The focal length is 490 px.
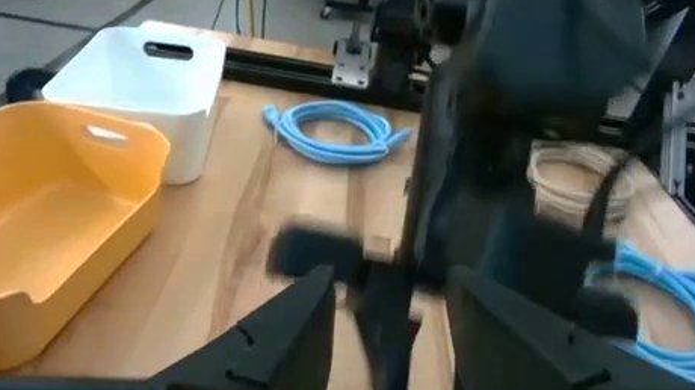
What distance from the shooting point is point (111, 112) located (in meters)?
0.41

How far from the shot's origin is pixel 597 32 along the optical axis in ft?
0.60

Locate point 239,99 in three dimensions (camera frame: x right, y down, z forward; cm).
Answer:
(-14.9, -13.2, 67.2)

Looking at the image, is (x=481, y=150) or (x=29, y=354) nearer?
(x=481, y=150)

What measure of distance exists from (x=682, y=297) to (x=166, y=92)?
0.59 meters

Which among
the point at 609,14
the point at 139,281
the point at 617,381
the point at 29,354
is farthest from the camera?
the point at 139,281

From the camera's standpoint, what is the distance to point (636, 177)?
67.1cm

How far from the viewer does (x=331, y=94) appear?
711 mm

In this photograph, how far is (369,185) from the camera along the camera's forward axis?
54.9 cm

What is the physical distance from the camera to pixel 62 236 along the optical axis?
40.4 centimetres

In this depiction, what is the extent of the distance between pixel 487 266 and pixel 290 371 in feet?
0.46

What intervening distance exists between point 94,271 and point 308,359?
31.3 centimetres

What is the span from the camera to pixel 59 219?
418mm

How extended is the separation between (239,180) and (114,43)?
0.23 metres

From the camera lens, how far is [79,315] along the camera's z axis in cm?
34.9

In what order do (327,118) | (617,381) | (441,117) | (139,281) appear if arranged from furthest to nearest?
(327,118) → (139,281) → (441,117) → (617,381)

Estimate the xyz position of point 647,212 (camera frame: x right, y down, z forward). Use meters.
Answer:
(0.365, 0.021, 0.598)

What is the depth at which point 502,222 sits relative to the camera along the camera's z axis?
0.647 ft

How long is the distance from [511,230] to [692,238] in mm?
499

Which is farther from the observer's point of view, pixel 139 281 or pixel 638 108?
pixel 638 108

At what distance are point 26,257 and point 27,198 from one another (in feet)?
0.23

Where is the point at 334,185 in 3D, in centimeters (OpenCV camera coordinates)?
(-1.4, -1.1, 53.8)
